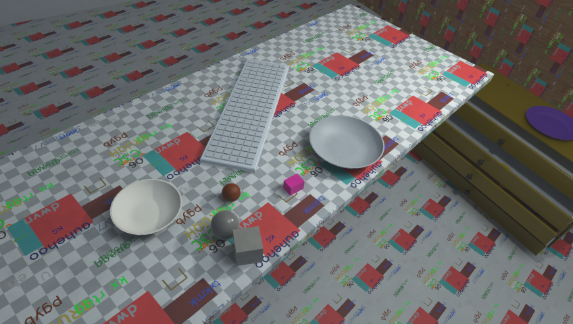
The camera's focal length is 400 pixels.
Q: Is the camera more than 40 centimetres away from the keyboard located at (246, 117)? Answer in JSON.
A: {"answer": true}
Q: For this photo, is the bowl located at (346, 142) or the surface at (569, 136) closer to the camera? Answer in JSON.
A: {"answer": "bowl located at (346, 142)"}
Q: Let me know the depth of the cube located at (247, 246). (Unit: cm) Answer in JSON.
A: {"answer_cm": 72.1}
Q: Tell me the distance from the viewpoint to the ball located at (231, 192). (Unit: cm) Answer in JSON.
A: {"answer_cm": 81.8}
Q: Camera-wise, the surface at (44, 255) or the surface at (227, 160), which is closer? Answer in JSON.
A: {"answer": "surface at (44, 255)"}
